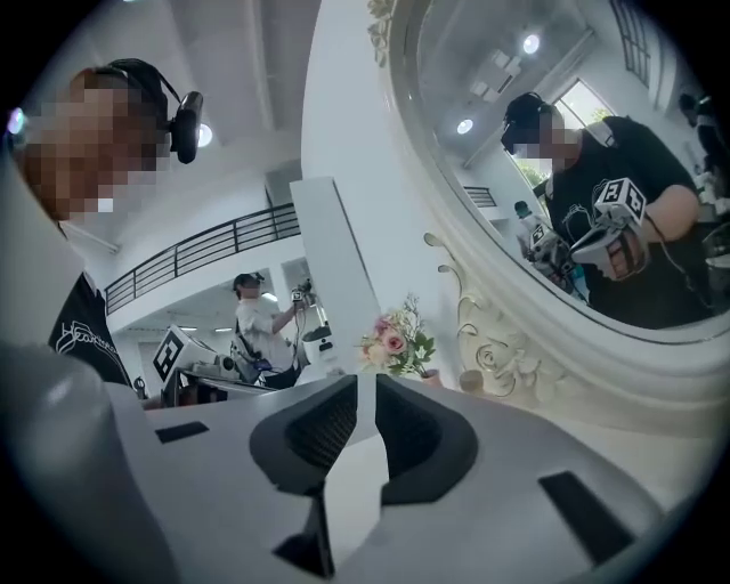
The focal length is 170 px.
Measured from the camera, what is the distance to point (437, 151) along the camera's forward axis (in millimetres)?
228

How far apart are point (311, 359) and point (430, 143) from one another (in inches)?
83.58

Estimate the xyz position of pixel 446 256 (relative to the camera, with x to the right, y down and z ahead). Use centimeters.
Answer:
(13.2, -6.2, 26.4)

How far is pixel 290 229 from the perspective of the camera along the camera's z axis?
10.498 feet

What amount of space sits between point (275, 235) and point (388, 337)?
11.860 ft

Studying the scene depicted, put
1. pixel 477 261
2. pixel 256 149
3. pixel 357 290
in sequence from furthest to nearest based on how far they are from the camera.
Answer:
pixel 256 149
pixel 357 290
pixel 477 261

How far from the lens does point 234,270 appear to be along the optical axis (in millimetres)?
2789

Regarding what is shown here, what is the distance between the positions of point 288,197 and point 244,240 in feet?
4.28

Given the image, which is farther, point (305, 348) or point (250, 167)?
point (250, 167)

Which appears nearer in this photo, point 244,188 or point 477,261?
point 477,261

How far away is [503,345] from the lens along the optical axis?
19.5 centimetres

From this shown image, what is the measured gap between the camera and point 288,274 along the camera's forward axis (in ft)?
9.89

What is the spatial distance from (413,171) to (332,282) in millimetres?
603

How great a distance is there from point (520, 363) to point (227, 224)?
4425 millimetres

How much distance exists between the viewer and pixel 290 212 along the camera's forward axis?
127.37 inches

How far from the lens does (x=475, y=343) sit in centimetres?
25.4

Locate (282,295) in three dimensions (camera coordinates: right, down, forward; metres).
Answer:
(-1.491, 0.038, 2.899)

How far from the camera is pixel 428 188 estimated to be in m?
0.24

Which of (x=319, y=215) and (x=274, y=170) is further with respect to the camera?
(x=274, y=170)

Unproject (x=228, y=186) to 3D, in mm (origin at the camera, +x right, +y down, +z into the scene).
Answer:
(-3049, -2389, 2863)

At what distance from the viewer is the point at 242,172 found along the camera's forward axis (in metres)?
2.90

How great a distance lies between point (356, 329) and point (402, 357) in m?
0.47

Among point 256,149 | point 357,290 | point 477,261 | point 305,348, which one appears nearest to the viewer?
point 477,261
